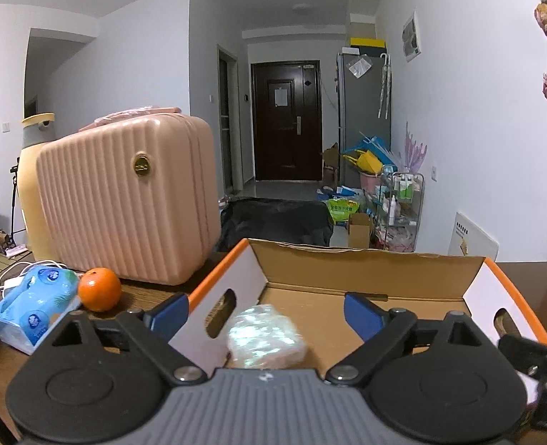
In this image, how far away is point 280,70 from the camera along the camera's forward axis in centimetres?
404.3

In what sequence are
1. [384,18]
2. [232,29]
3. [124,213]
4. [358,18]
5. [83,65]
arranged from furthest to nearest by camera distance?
[232,29] > [358,18] > [83,65] > [384,18] > [124,213]

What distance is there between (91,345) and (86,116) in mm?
3546

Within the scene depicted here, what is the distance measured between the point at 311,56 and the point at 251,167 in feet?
7.299

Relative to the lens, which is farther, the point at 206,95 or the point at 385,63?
the point at 206,95

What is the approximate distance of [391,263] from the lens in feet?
0.996

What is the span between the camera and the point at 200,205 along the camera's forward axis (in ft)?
1.152

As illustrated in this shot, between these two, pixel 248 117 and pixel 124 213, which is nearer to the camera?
pixel 124 213

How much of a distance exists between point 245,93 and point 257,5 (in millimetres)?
1532

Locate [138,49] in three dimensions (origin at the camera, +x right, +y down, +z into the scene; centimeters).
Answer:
(-142.7, -187.1, 214.8)

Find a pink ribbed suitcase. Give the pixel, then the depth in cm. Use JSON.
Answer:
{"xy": [126, 202], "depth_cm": 30.4}

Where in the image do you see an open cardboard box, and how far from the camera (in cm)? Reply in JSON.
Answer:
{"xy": [369, 274], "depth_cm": 31.7}

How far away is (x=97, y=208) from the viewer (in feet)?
1.034

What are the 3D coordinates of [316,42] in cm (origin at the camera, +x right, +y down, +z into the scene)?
(73.5, -302.1, 372.1)

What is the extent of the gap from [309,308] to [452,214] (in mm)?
1317

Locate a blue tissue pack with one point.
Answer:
(33,295)

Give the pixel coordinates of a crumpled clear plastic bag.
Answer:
(267, 336)

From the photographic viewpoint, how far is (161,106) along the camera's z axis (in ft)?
7.704

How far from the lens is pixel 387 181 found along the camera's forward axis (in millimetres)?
1886

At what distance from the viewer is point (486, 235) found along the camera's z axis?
86.6 centimetres

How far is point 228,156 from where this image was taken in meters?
3.677
